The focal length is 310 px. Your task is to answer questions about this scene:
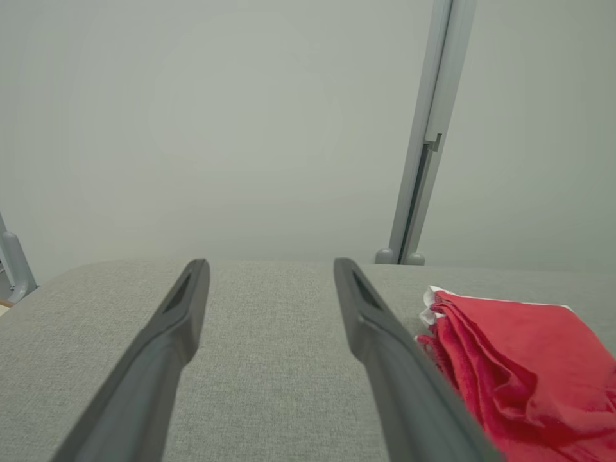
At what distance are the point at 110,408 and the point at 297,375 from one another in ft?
0.714

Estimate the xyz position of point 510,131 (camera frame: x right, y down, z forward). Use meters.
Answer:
(0.395, -0.195, 0.653)

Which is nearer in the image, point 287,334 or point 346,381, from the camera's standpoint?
point 346,381

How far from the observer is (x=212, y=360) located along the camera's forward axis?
0.845ft

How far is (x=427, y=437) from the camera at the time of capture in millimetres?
56

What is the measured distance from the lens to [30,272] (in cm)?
80.8

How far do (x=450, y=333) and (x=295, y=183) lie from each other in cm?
52.8

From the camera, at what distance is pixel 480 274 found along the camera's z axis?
0.437 m

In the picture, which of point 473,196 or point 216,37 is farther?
point 473,196

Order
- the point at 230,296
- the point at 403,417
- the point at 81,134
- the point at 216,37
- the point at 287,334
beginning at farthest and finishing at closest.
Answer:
1. the point at 81,134
2. the point at 216,37
3. the point at 230,296
4. the point at 287,334
5. the point at 403,417

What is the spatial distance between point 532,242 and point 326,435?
29.40 inches

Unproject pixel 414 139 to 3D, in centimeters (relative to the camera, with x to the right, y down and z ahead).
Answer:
(21.8, -18.8, 67.6)

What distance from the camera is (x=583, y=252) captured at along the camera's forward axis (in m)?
0.759

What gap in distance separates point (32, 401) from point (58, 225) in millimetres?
698

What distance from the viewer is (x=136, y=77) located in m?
0.615

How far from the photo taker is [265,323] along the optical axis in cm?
30.7

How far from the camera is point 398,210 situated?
2.429 feet

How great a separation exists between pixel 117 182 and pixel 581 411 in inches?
32.44

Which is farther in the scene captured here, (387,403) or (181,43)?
(181,43)

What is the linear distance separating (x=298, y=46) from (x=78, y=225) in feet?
2.191

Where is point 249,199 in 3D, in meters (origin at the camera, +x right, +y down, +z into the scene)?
(-0.136, -0.074, 0.724)

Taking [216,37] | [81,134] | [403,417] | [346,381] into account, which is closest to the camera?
[403,417]

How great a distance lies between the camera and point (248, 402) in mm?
225
